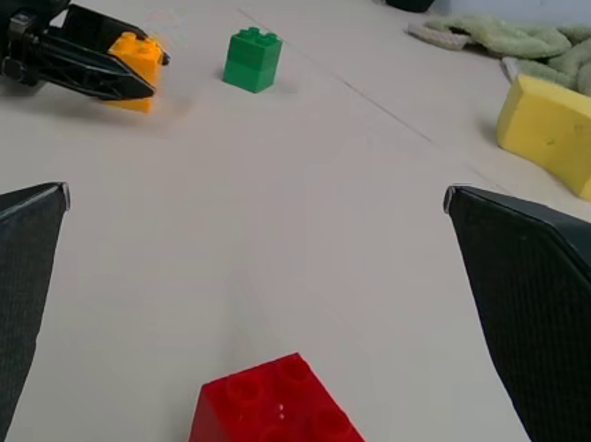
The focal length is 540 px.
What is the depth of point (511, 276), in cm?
8.0
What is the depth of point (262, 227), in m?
0.256
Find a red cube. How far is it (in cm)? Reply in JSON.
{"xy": [269, 430], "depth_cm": 12.6}
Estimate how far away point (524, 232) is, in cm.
7.7
